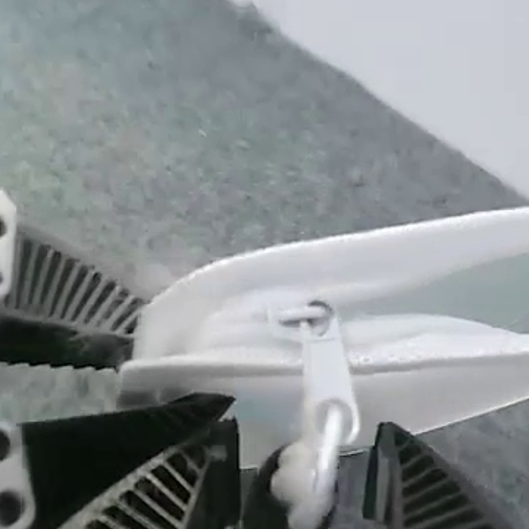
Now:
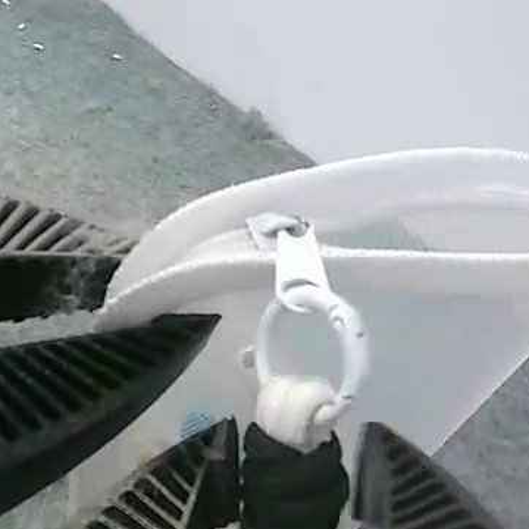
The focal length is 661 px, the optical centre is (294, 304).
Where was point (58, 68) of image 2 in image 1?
out of view
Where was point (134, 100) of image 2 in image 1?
[125, 2]
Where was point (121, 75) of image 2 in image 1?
out of view
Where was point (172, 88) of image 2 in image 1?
out of view
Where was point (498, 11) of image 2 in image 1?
out of view
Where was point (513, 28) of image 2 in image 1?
out of view
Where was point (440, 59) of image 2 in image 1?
out of view
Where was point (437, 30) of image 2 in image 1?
out of view
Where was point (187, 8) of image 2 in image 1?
out of view
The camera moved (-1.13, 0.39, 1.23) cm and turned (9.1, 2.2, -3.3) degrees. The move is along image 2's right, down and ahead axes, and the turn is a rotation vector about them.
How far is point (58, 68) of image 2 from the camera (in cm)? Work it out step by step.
Same point in image 1: out of view, so can't triangulate
Estimated depth ~ 50.2 cm
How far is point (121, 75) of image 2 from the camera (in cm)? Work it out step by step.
Same point in image 1: out of view, so can't triangulate
Estimated depth ~ 51.7 cm
